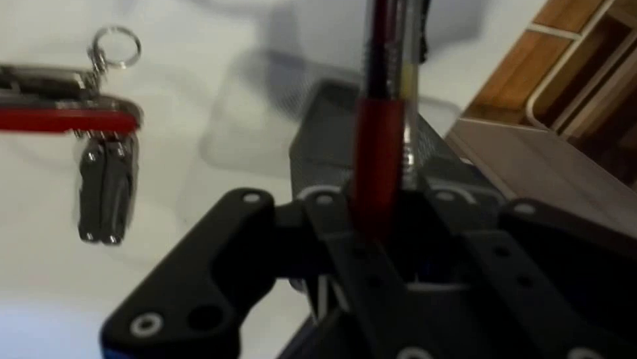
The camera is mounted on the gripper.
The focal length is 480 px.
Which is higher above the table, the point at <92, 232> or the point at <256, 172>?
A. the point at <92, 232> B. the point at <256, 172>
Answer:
A. the point at <92, 232>
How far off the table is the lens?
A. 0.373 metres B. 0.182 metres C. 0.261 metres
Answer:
C. 0.261 metres
